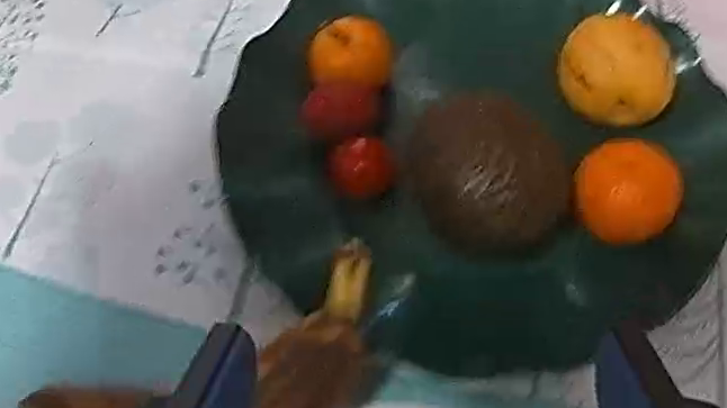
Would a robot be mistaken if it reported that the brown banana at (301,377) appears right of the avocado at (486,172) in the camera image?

yes

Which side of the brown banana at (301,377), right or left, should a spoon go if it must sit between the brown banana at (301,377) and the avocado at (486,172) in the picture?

right

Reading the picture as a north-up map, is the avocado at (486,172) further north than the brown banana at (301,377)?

yes

